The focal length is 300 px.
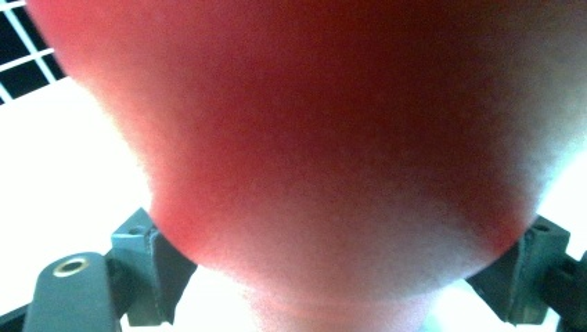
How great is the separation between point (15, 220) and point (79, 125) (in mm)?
114

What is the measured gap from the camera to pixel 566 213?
0.171m

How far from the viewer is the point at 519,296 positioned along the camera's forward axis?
0.070m

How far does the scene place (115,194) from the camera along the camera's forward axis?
0.198m

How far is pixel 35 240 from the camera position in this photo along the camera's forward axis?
6.90 inches

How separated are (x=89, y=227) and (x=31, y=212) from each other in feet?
0.162

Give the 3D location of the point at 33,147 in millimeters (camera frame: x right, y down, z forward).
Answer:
(-219, -17, 252)

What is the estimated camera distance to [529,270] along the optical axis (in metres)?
0.067

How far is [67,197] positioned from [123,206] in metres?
0.046

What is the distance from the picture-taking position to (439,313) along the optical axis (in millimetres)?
131

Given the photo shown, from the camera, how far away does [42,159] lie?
236 mm

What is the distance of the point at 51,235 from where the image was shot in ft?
0.576

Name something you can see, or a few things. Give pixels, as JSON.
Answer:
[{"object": "cup", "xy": [332, 139]}]

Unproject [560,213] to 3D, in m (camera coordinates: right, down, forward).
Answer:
(0.154, 0.027, 0.171)
